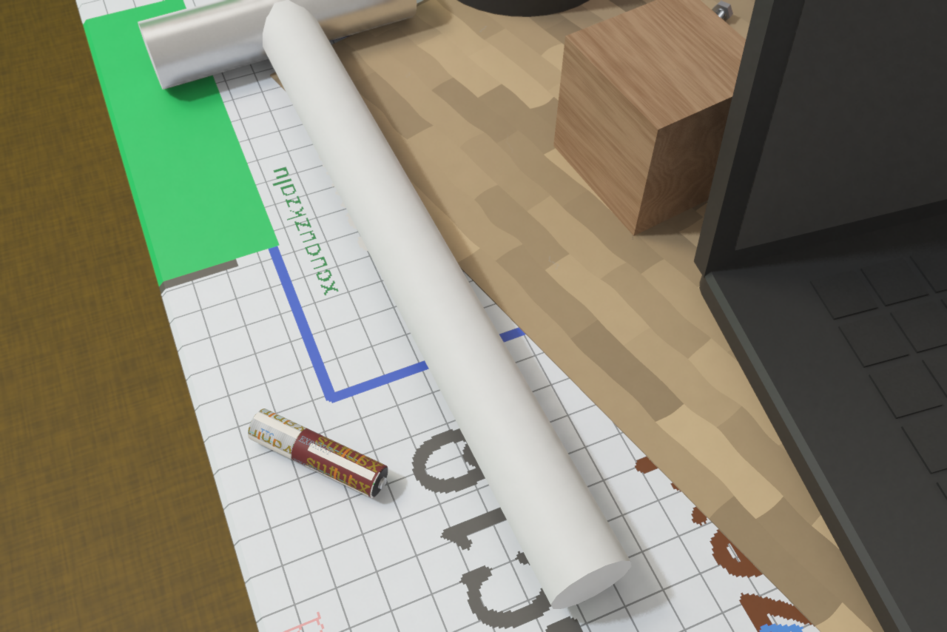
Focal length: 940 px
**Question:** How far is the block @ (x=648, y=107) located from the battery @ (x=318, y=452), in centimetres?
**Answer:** Somewhere around 15.1 centimetres.

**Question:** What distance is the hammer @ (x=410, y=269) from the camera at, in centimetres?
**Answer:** I'd estimate 30.0 centimetres.

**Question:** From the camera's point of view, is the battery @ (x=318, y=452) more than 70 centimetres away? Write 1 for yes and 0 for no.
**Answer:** 0

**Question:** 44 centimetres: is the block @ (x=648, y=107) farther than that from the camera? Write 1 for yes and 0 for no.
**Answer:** 0

